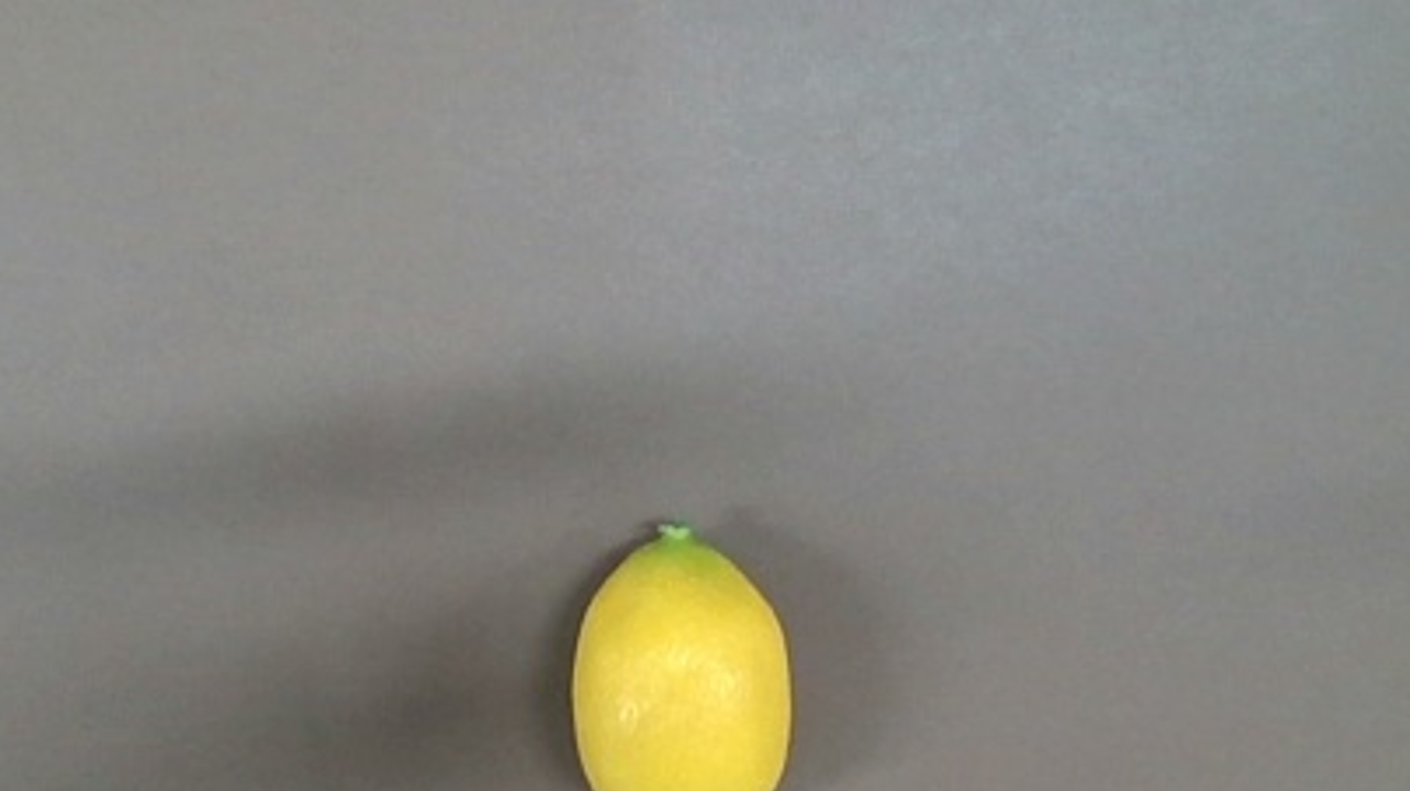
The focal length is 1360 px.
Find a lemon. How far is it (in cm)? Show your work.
Location: (680, 687)
Edge pixels: (572, 687), (792, 687)
Apparent span = 792 - 572 = 220 px
True span ≈ 6.1 cm
Distance from the camera = focal length * true span / apparent span = 1360 * 6.1 / 220 = 37.7 cm
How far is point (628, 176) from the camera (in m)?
0.399
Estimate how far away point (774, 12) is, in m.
0.388
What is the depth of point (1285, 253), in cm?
38.6
